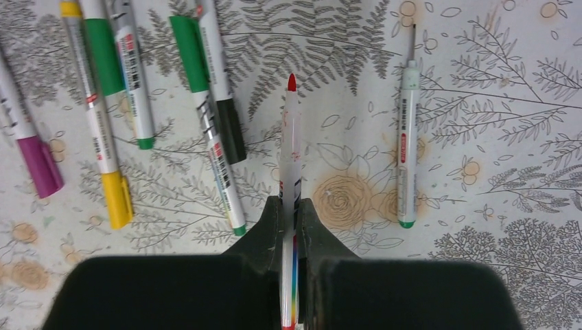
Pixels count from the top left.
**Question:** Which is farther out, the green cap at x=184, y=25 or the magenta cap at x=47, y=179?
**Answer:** The magenta cap, I'd say.

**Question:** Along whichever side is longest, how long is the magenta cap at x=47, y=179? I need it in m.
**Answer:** Estimated 0.039 m.

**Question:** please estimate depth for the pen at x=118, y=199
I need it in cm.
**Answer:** It's 20.1 cm away.

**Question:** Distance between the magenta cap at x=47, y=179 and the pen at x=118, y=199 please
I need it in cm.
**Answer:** Estimated: 4.8 cm.

